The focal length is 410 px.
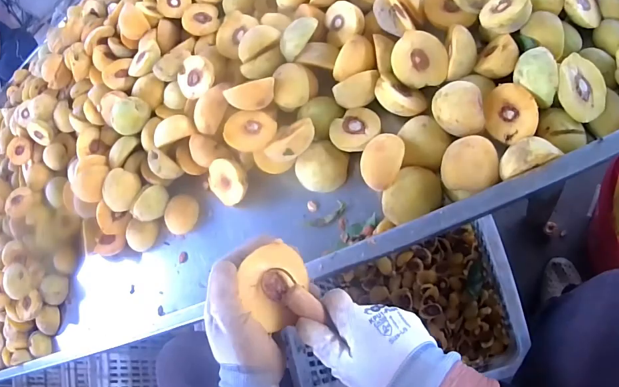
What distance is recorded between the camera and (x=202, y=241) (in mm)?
582

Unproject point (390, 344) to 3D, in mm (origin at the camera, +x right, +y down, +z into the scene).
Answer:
(66, 118, 304)

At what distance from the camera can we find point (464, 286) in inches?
28.44

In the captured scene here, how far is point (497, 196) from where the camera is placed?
38.1 cm

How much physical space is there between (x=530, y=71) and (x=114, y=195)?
1.954 ft

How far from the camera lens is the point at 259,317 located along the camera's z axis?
0.34 metres

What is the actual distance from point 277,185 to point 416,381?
33.6 cm

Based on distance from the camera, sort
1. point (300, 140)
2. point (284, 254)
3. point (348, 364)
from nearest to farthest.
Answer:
point (348, 364) < point (284, 254) < point (300, 140)

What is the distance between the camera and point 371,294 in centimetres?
81.3

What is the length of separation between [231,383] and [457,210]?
0.27 m

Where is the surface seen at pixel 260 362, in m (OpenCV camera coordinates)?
(-0.040, 0.141, 0.320)

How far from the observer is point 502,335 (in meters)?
0.66

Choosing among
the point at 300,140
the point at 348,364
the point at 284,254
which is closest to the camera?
the point at 348,364

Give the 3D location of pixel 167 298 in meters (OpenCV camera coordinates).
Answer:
(-0.213, 0.157, 0.574)

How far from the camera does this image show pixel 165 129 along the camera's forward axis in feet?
1.86

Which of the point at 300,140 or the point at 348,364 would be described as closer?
the point at 348,364

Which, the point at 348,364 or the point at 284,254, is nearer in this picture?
the point at 348,364

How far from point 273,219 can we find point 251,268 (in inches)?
7.56

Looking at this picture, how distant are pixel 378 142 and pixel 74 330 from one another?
2.187 feet

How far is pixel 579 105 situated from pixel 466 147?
0.15 metres

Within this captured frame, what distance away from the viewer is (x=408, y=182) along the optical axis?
0.44 m

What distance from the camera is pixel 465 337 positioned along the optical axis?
70.9 cm
